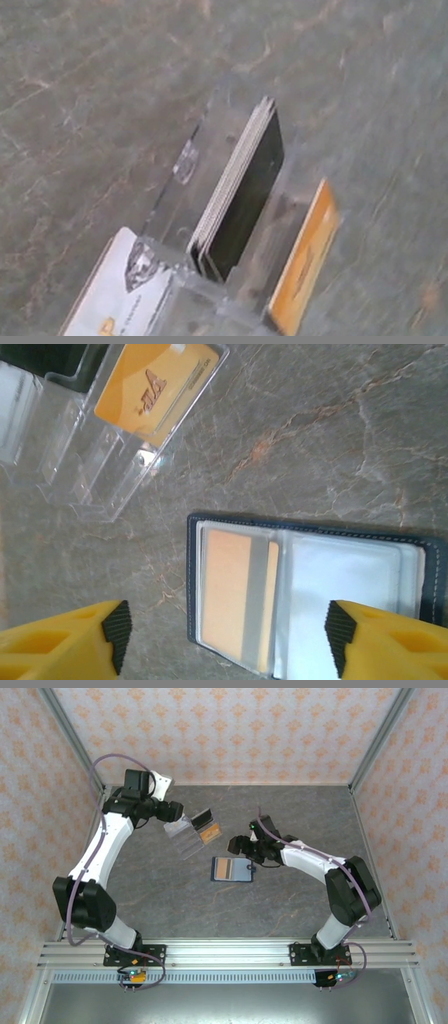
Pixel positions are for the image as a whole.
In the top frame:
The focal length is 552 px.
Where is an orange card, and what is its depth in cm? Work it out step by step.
Position in the image: (303, 258)
Endpoints: (278, 328), (332, 192)
Apparent span = sqrt((332 - 278)^2 + (328 - 192)^2) = 146 px
Real span: about 8.8 cm
Distance = focal length * real span / apparent span = 552 * 8.8 / 146 = 33.3 cm
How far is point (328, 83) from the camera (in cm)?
39.6
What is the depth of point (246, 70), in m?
0.398
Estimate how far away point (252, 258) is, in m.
0.336
